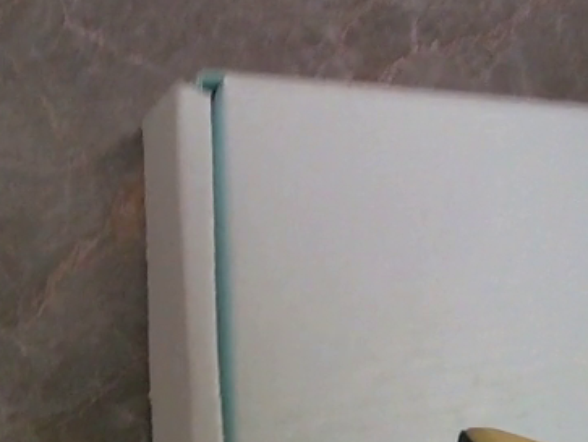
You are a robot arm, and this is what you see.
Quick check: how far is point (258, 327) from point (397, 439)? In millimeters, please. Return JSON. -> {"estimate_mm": 38}
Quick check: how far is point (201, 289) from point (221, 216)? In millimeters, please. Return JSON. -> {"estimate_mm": 14}
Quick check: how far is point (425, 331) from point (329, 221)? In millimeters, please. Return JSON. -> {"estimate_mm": 31}
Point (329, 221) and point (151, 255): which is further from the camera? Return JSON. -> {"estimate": "point (151, 255)"}
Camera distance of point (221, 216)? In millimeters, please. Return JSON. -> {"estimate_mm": 114}
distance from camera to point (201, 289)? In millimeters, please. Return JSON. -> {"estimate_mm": 114}
